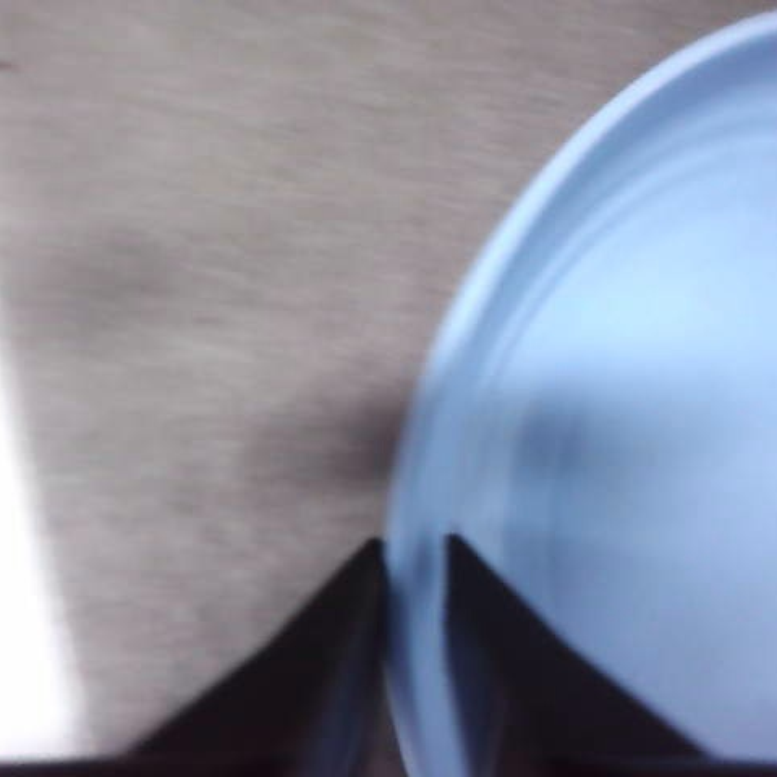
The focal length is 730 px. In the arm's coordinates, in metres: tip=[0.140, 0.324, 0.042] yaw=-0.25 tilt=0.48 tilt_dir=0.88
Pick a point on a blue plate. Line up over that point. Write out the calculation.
Blue plate: pixel (664, 424)
Where the gripper would land: (401, 548)
Gap right in the image ~ 0.056 m
Gap up in the image ~ 0.024 m
Image right, in the arm's axes = (cos(yaw), sin(yaw)) = (cos(-0.25), sin(-0.25)) = (0.969, -0.247)
Image up, in the arm's axes = (-sin(yaw), cos(yaw)) = (0.247, 0.969)
Move = gap right * image right + gap up * image up = 0.056 * (0.969, -0.247) + 0.024 * (0.247, 0.969) = (0.060, 0.009) m
New position = tip + move = (0.140, 0.324) + (0.060, 0.009) = (0.200, 0.333) m
Length of the move = sqrt(0.060**2 + 0.009**2) = 0.061 m
Lined up already (within 0.02 m)? 0.061 >= 0.02, so no
